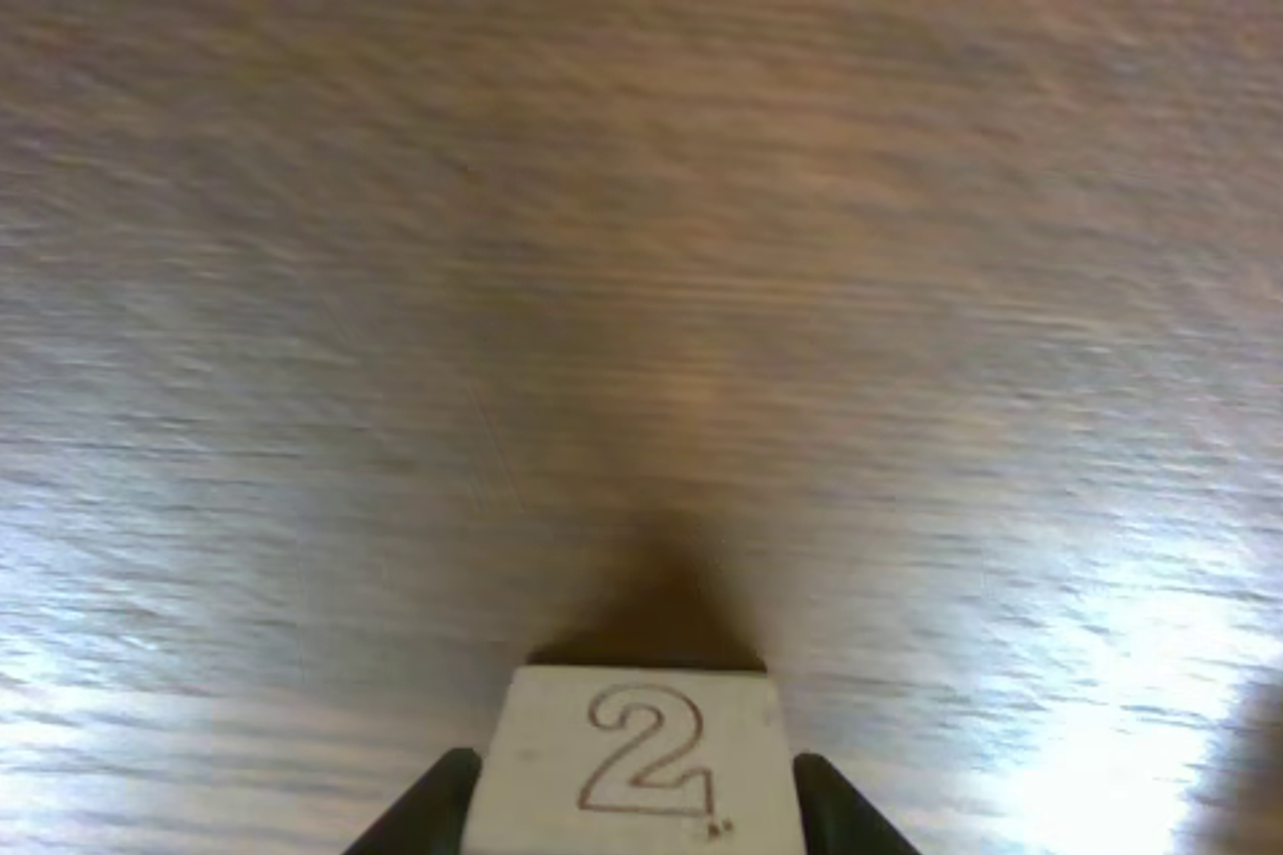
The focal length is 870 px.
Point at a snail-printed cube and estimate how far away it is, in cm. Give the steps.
Pixel: (634, 840)
Endpoints: (471, 814), (797, 814)
Apparent size = 797 − 471 = 326 px
Physical size ≈ 2.9 cm
Distance from the camera = focal length × physical size / apparent size = 870 × 2.9 / 326 = 7.7 cm
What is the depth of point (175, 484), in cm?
9.7
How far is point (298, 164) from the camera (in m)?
0.083
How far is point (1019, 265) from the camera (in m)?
0.083
